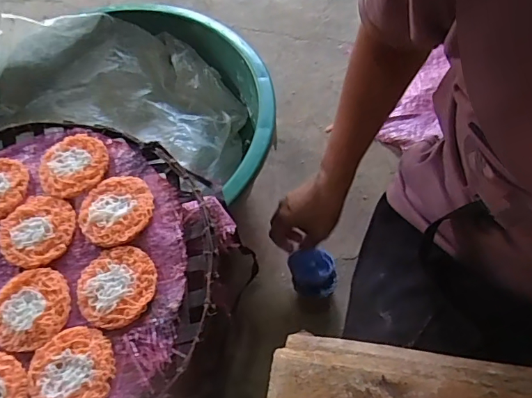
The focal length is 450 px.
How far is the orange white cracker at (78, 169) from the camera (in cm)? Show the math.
Opposite edges: (39, 167), (108, 167)
Real size ≈ 7.9 cm
Size in the image = 108 − 39 = 69 px
Depth = focal length × real size / size in the image = 450 × 7.9 / 69 = 51.5 cm
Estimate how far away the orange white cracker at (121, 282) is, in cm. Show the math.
Opposite edges: (116, 247), (116, 329)
Real size ≈ 8.1 cm
Size in the image = 329 − 247 = 82 px
Depth = focal length × real size / size in the image = 450 × 8.1 / 82 = 44.5 cm
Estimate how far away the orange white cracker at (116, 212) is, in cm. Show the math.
Opposite edges: (78, 212), (152, 212)
Real size ≈ 7.9 cm
Size in the image = 152 − 78 = 74 px
Depth = focal length × real size / size in the image = 450 × 7.9 / 74 = 48.0 cm
